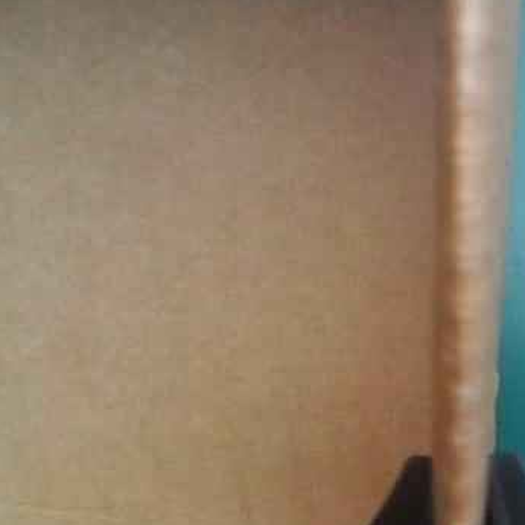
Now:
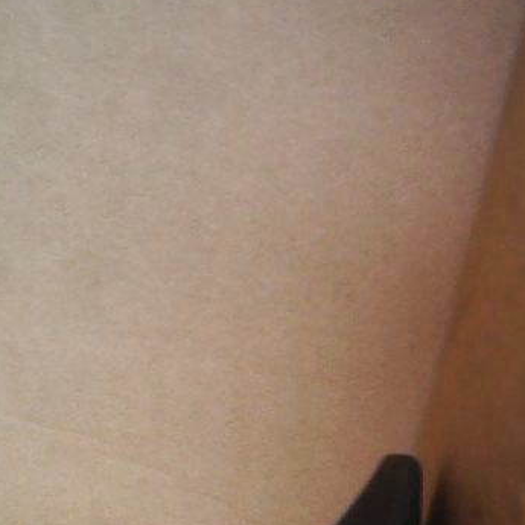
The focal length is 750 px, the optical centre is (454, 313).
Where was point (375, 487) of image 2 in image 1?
on the gripper
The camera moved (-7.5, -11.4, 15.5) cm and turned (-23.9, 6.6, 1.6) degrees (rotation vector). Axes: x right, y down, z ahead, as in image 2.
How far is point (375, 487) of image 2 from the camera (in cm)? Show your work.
Same point in image 1: it moves with the camera, so can't triangulate
Estimated depth: about 10.5 cm
